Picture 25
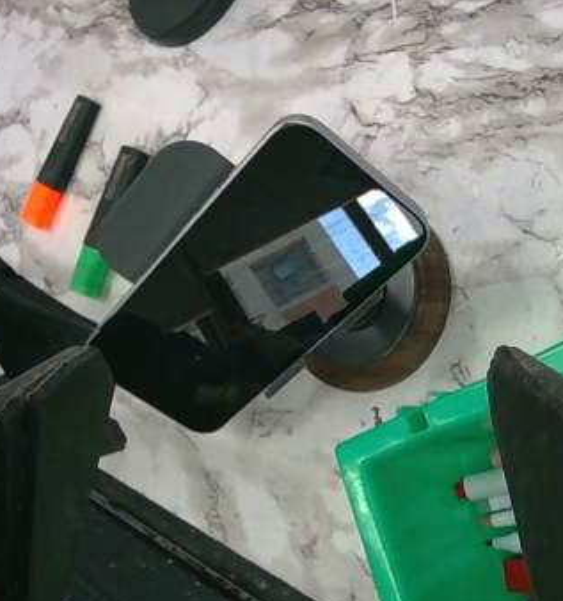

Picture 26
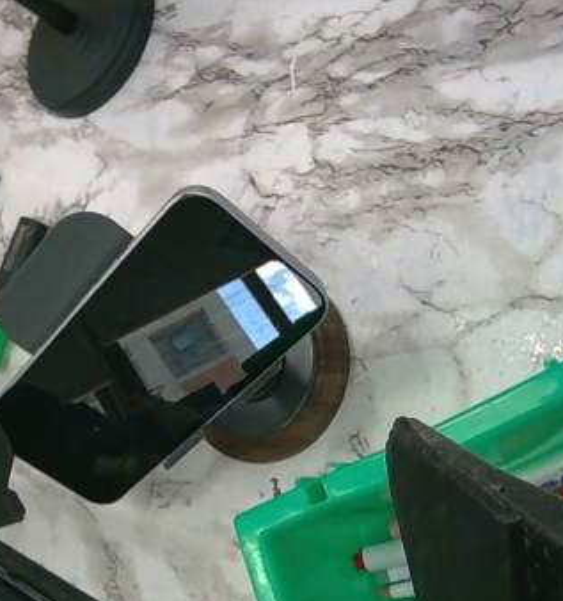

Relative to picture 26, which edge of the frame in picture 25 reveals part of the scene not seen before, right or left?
Left.
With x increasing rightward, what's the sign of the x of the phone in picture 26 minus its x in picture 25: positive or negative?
Negative.
